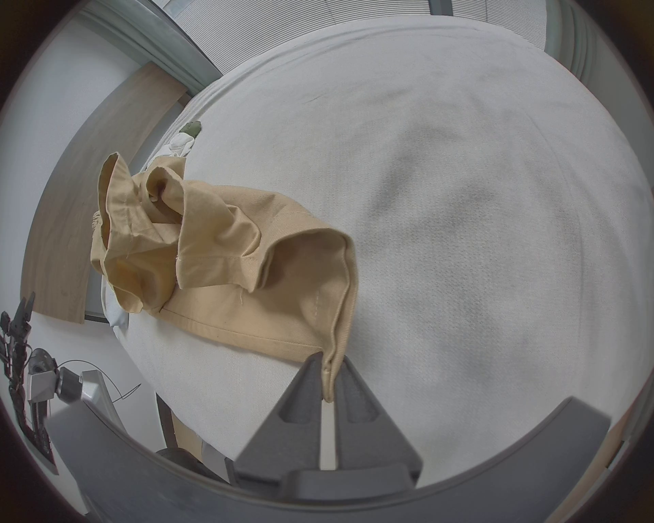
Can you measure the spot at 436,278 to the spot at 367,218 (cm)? About 6.0 centimetres.
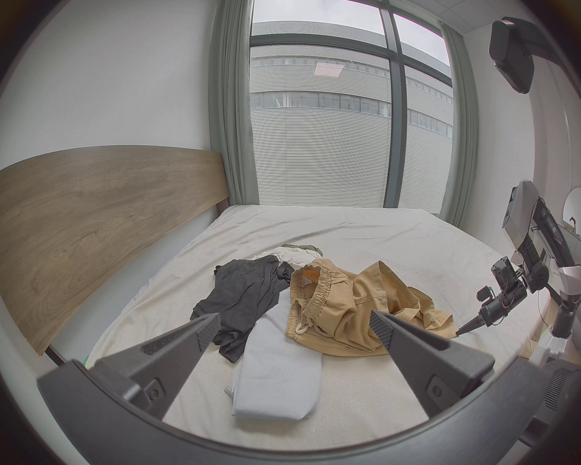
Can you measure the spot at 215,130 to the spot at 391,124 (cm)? About 165.3 centimetres.
